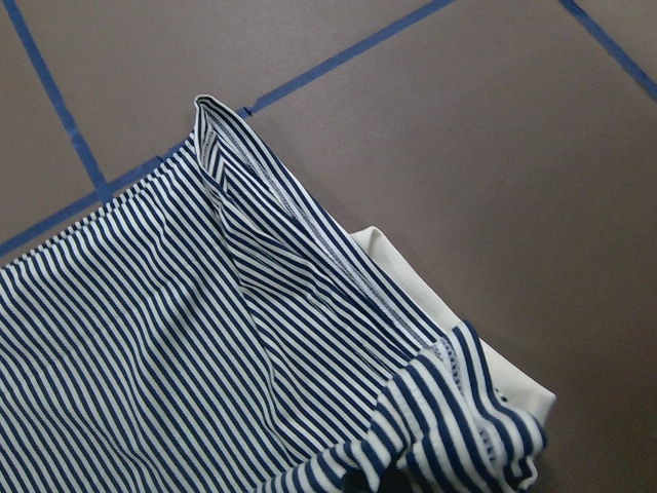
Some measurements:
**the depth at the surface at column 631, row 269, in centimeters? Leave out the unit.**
31.7

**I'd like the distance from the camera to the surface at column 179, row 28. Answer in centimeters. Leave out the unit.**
40.1

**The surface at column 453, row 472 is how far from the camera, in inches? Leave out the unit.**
8.4

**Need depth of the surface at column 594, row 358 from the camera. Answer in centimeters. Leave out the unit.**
30.1

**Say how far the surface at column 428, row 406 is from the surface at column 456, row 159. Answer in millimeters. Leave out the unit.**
194

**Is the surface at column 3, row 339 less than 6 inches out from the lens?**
Nope.

